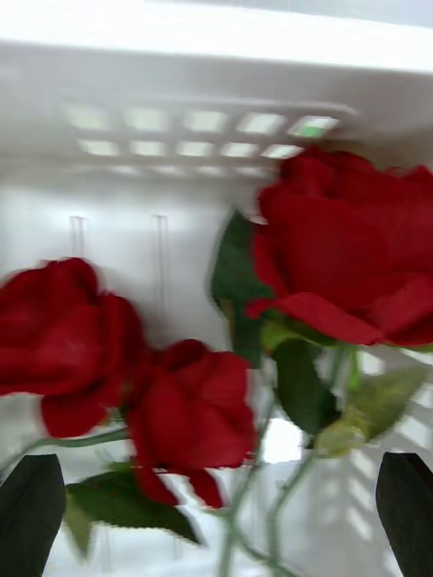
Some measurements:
Question: What's the camera's distance to the surface at 157,182? Report lengths in cm. Roughly is fine. Digits only.
Answer: 21

Question: What's the camera's distance to the surface at 121,430? Report lengths in cm. Roughly is fine. Digits only.
Answer: 24

Question: What's the camera's distance to the surface at 313,520? Report lengths in cm. Roughly is fine. Digits only.
Answer: 27

Question: What's the camera's distance to the surface at 16,96? Report lengths in cm. Roughly is fine. Digits only.
Answer: 13

Question: What's the camera's distance to the surface at 327,476? Report lengths in cm. Roughly is fine. Digits only.
Answer: 27

Question: What's the camera's distance to the surface at 181,123? Report lengths in cm. Roughly is fine. Digits only.
Answer: 15

